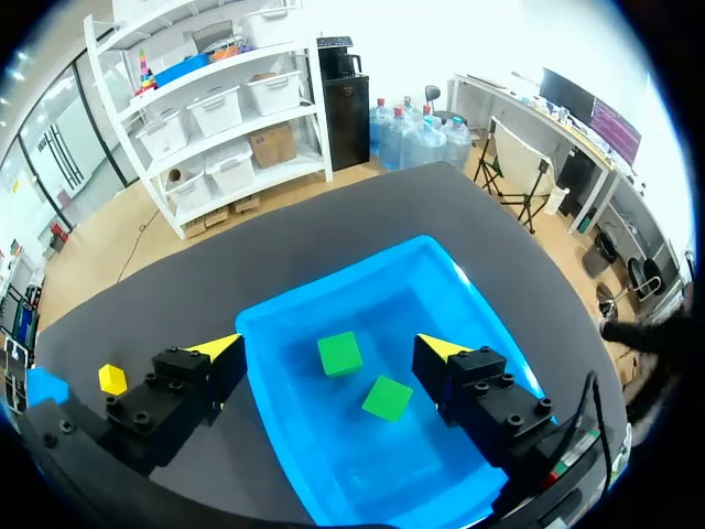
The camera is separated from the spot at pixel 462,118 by 121.0 cm.
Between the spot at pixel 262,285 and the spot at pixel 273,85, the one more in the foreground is the spot at pixel 262,285.
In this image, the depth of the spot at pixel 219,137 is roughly 101.1 cm.
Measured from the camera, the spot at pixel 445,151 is 124.2 cm away.
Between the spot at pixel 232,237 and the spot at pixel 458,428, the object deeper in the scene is the spot at pixel 232,237.
